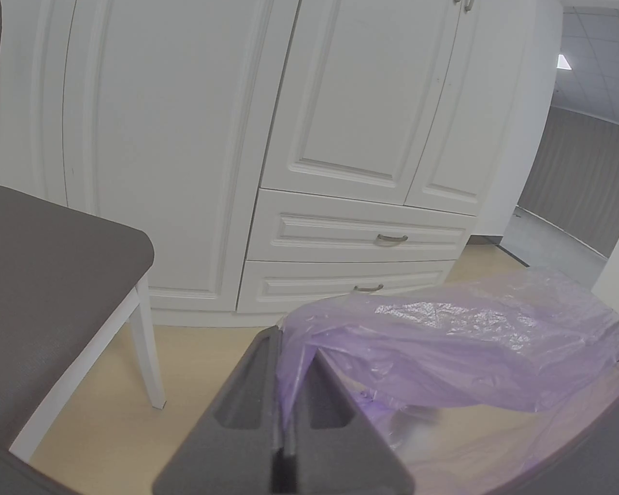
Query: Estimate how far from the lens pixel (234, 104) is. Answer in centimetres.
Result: It's 38 centimetres away.
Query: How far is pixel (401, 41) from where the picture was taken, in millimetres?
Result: Estimated at 409 millimetres.
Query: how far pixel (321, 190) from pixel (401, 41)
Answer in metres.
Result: Somewhere around 0.38 metres.
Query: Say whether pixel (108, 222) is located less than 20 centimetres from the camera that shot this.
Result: no
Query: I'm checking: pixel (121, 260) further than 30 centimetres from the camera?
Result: no
